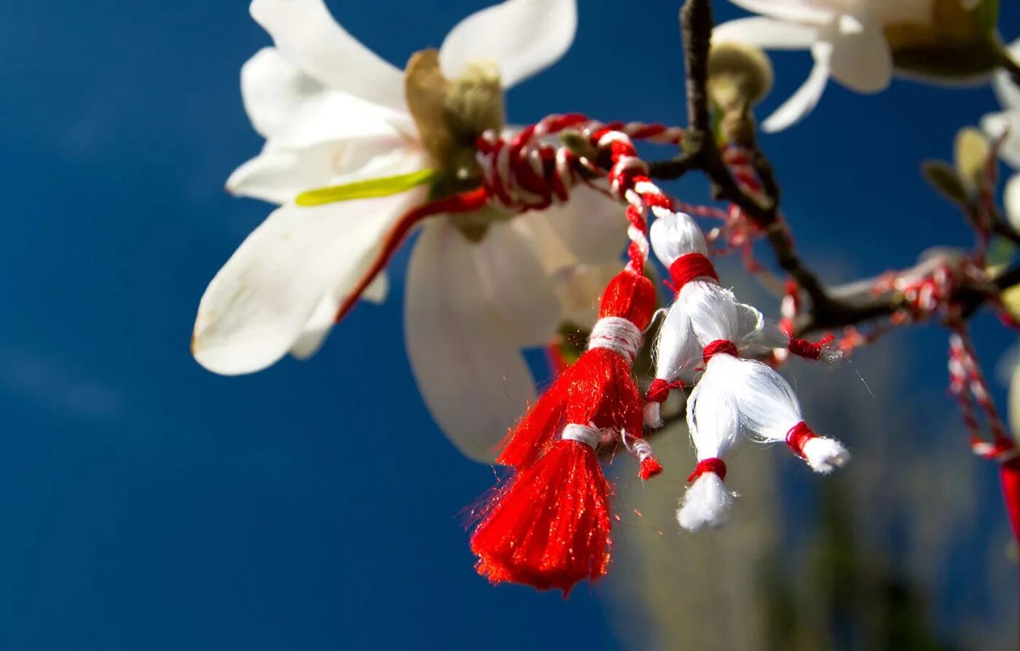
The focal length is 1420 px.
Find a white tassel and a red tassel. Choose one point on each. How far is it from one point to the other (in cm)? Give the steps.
White tassel: at (723, 369), depth ≈ 20.6 cm
Red tassel: at (569, 465), depth ≈ 21.2 cm
Offset in the image plane ≈ 2.6 cm
Depth offset = 21.2 − 20.6 = 0.6 cm
Total distance = √(offset in the image plane² + depth offset²) = √(2.6² + 0.6²) = 2.7 cm
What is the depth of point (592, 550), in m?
0.208
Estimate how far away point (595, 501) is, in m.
0.209
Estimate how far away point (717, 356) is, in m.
0.208
